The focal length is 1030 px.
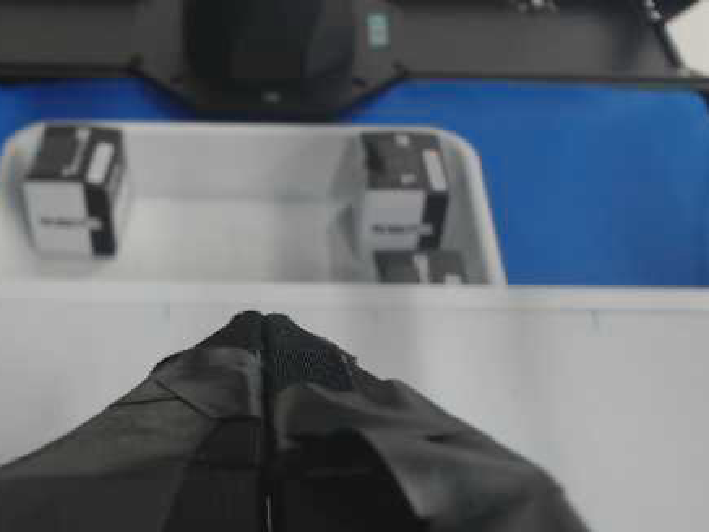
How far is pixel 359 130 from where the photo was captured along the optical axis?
2.135 feet

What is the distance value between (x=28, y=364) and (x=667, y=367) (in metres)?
0.286

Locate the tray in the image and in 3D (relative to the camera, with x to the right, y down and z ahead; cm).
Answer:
[237, 141], at (-7.3, -7.8, 64.6)

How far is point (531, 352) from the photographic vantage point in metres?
0.474

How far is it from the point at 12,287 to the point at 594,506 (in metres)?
0.279

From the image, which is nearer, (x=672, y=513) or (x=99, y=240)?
(x=672, y=513)

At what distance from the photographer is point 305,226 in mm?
643

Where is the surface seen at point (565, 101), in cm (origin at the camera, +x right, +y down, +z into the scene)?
(15.1, -11.8, 76.1)

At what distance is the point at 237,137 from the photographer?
646mm

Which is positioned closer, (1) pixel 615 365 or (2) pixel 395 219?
(1) pixel 615 365

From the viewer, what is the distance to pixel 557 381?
0.464 meters

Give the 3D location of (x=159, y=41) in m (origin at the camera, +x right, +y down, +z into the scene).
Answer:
(-0.145, -0.167, 0.767)

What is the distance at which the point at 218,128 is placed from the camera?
2.123 feet

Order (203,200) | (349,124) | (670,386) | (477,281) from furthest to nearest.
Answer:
(349,124), (203,200), (477,281), (670,386)

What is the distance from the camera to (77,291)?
484 mm

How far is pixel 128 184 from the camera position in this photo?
637 mm

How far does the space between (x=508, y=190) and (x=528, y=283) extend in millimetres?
89

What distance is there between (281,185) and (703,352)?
0.289 metres
